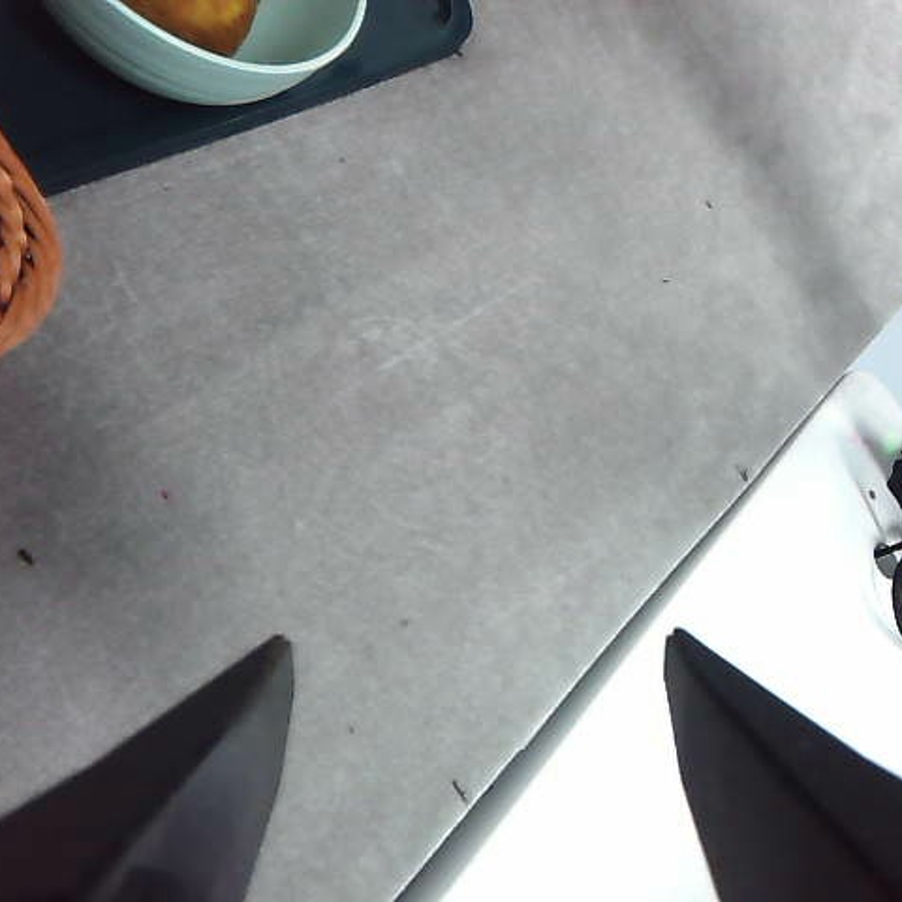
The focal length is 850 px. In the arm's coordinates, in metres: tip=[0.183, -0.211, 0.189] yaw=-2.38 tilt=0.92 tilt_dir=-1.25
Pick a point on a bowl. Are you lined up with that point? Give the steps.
Bowl: pixel (299, 36)
Spot straight below the gripper: (210, 766)
Error right in the picture ≈ -0.011 m, after correcting for the viewing angle (in raw pixels, the point is right of the landing spot)
Error up in the picture ≈ 0.256 m
Picture right, in the arm's axes = (cos(yaw), sin(yaw)) = (cos(-2.38), sin(-2.38)) = (-0.724, -0.690)
Picture up, in the arm's axes = (-sin(yaw), cos(yaw)) = (0.690, -0.724)
Move = error right * picture right + error up * picture up = -0.011 * (-0.724, -0.690) + 0.256 * (0.690, -0.724) = (0.185, -0.178) m
Goal = tip + move = (0.183, -0.211) + (0.185, -0.178) = (0.368, -0.389) m
Length of the move = sqrt(0.185^2 + (-0.178)^2) = 0.257 m
Lined up (within 0.02 m)? 0.257 >= 0.02, so no
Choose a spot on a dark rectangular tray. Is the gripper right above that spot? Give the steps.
Dark rectangular tray: pixel (81, 126)
Spot straight below the gripper: (210, 766)
Error right in the picture ≈ -0.074 m
Error up in the picture ≈ 0.202 m
Picture right, in the arm's axes = (cos(yaw), sin(yaw)) = (cos(-2.38), sin(-2.38)) = (-0.724, -0.690)
Picture up, in the arm's axes = (-sin(yaw), cos(yaw)) = (0.690, -0.724)
Move = error right * picture right + error up * picture up = -0.074 * (-0.724, -0.690) + 0.202 * (0.690, -0.724) = (0.193, -0.095) m
Goal = tip + move = (0.183, -0.211) + (0.193, -0.095) = (0.376, -0.306) m
Length of the move = sqrt(0.193^2 + (-0.095)^2) = 0.215 m
Lined up (within 0.02 m)? 0.215 >= 0.02, so no
